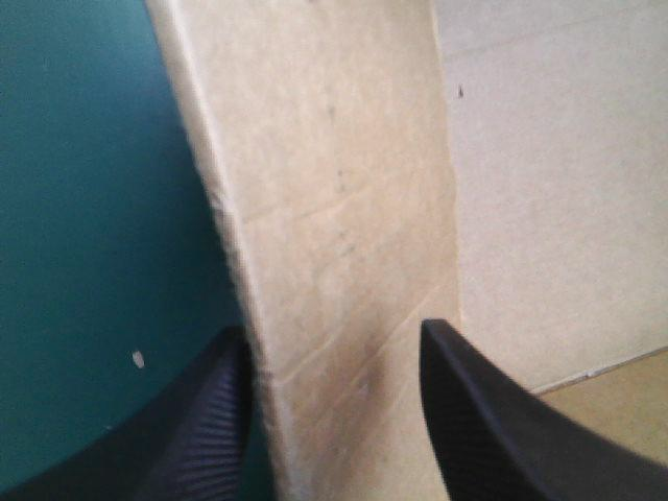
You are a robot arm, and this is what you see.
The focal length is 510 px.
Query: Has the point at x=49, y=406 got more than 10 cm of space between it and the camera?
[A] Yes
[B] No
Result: A
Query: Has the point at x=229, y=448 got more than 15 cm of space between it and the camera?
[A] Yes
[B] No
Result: B
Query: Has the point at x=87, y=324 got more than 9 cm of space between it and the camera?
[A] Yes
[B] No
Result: A
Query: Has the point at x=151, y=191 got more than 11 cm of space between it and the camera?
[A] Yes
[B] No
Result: A
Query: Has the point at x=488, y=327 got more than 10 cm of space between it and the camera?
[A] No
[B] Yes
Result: B
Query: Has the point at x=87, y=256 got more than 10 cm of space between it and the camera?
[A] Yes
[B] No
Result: A
